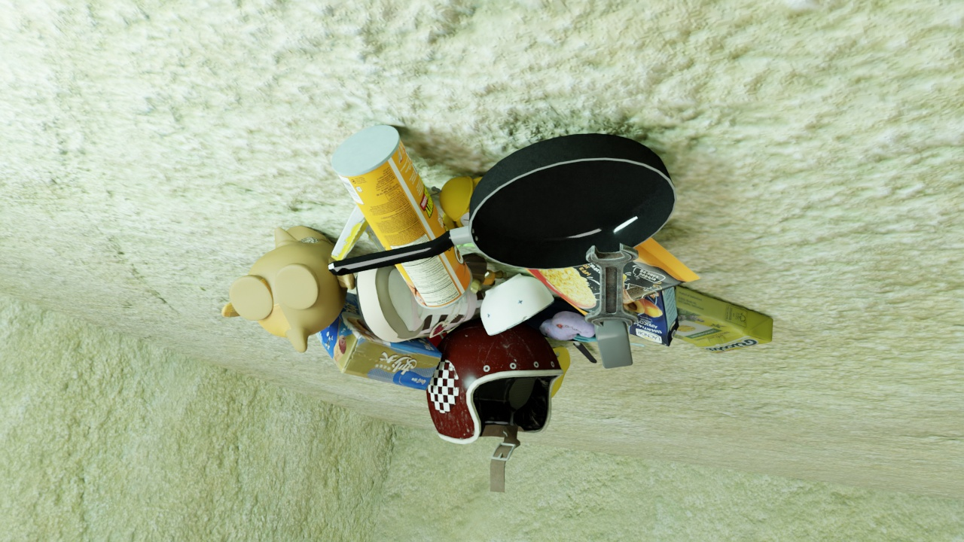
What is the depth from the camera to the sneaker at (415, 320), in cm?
104.3
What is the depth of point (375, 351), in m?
1.09
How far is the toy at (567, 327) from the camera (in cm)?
113.1
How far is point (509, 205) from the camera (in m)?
0.68
